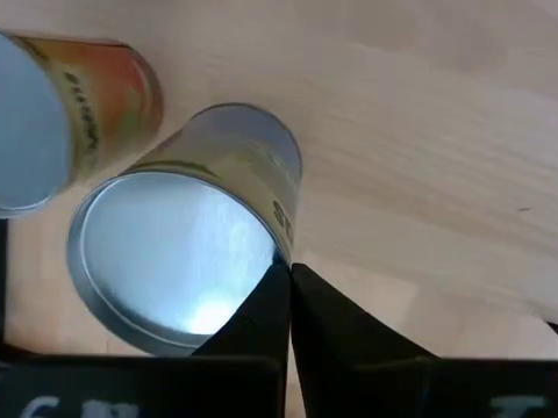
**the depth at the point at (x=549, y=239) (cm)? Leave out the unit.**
23.6

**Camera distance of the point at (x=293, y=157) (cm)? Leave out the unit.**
21.4

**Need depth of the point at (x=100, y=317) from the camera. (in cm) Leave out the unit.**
12.0

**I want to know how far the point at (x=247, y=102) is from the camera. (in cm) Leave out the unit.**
21.4

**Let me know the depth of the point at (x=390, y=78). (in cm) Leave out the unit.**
20.6

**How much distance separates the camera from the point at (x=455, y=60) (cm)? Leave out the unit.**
20.2

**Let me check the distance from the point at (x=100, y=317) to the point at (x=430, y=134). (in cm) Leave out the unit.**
18.9

